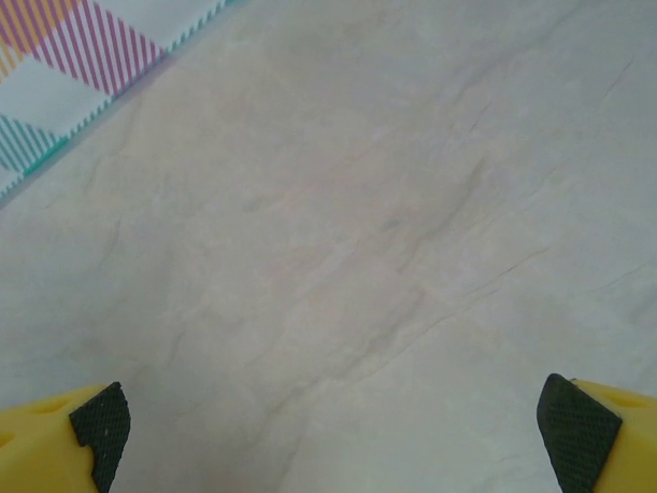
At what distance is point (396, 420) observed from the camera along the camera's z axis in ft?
0.939

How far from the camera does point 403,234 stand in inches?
11.78

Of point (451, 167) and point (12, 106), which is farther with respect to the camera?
point (12, 106)

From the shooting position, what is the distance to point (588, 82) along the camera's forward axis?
10.21 inches

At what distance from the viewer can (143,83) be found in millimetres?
439

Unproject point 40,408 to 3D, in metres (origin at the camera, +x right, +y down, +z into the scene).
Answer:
(-0.054, 0.030, 0.078)

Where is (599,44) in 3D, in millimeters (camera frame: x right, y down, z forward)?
(168, -125, 259)

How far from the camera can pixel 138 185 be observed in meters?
0.423

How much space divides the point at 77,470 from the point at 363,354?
23.9 centimetres

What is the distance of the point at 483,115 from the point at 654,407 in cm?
24.6

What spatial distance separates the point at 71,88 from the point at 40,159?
0.126 meters

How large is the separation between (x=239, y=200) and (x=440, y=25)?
208 mm

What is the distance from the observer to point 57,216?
47.5 cm

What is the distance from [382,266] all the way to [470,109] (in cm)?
12.4

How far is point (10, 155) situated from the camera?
1.634ft

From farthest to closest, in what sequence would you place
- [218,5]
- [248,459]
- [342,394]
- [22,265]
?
[22,265] > [218,5] > [248,459] > [342,394]

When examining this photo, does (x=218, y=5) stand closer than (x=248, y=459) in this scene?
No

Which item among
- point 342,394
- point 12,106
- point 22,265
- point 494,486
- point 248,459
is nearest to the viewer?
point 494,486

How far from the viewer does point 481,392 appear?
0.871ft

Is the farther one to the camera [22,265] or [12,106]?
[22,265]

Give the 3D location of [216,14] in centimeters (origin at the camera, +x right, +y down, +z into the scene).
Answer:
(-10.8, -22.4, 40.5)

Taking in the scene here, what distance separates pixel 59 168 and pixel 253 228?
0.947ft

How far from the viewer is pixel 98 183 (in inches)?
17.73
